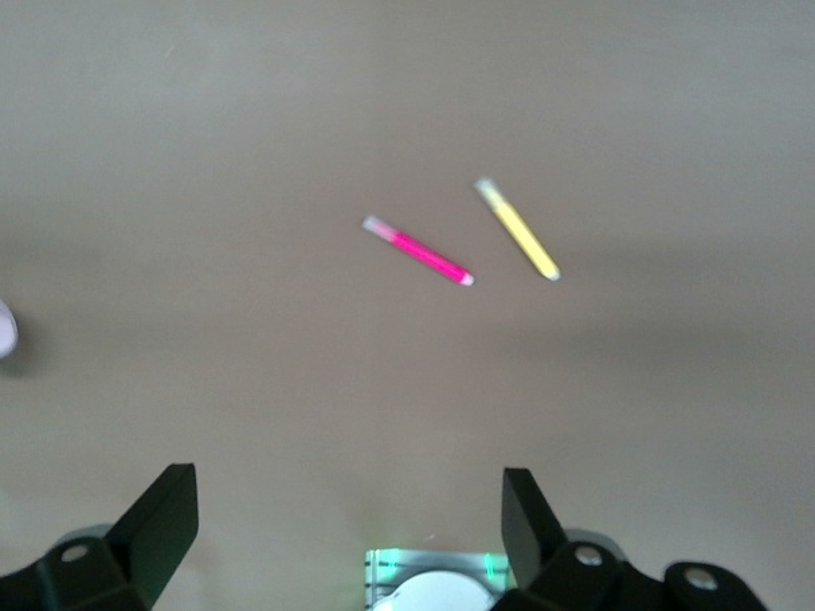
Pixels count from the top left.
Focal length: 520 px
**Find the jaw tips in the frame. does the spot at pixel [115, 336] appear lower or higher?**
The spot at pixel [115, 336] is higher in the frame.

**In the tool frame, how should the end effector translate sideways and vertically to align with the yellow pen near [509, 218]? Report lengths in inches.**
Move the gripper 5.6 inches right and 3.6 inches up.

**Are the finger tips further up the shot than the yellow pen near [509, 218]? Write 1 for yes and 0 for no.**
0.

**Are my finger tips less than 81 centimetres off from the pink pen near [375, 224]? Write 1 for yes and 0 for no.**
1

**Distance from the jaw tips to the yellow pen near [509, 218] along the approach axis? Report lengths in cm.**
Roughly 40.1 centimetres.

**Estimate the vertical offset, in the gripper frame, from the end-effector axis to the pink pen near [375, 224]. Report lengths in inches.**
In the tool frame, the vertical correction needed to align with the pink pen near [375, 224] is 3.3 inches up.

